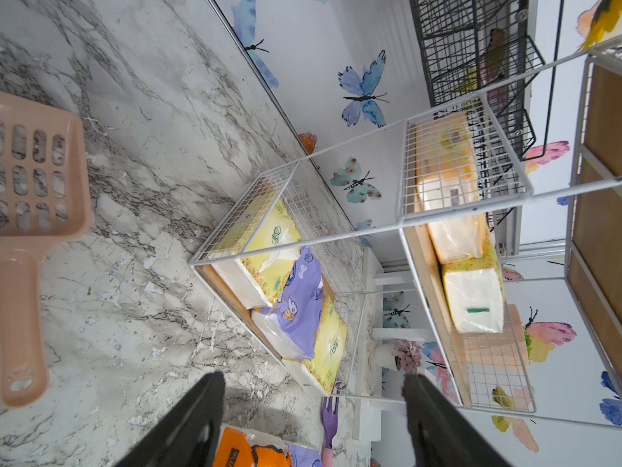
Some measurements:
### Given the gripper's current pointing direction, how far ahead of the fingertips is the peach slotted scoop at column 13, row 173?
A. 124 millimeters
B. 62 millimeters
A

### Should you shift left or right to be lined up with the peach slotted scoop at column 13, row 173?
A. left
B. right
A

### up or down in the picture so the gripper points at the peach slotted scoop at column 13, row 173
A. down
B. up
B

